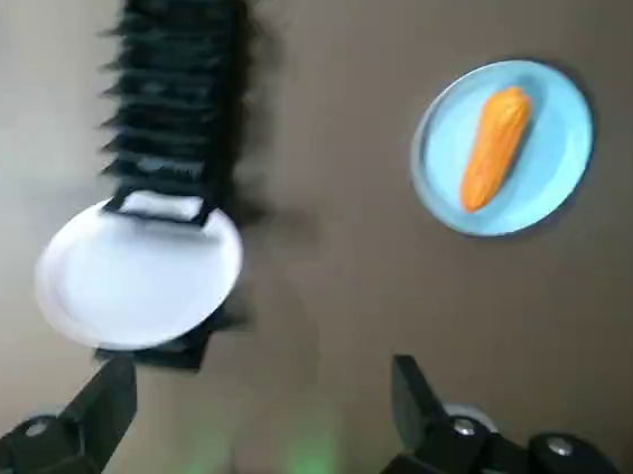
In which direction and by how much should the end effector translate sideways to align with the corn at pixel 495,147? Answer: From here, 0.218 m to the right.
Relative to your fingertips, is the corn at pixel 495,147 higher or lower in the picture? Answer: In the picture, the corn at pixel 495,147 appears higher than the fingertips.
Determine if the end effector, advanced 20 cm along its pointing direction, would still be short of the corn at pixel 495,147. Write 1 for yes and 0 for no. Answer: 1
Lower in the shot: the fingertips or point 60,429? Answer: In the shot, point 60,429 appears lower than the fingertips.
